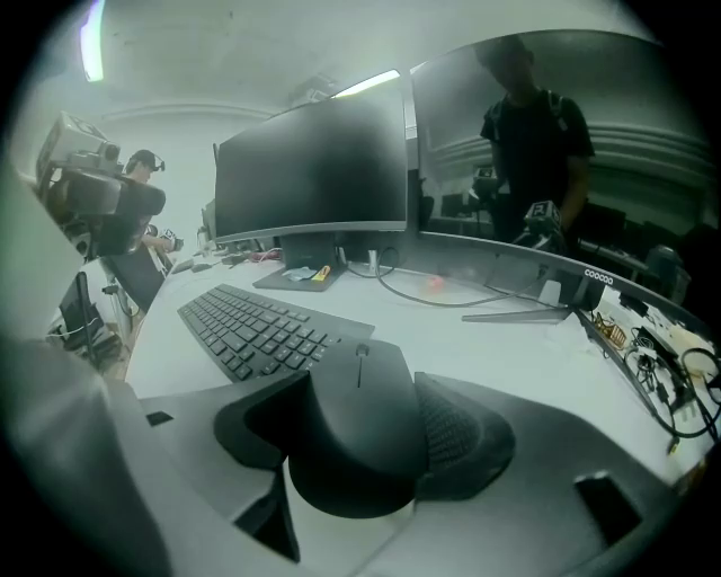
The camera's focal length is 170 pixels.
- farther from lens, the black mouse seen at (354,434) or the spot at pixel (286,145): the spot at pixel (286,145)
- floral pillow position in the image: not in view
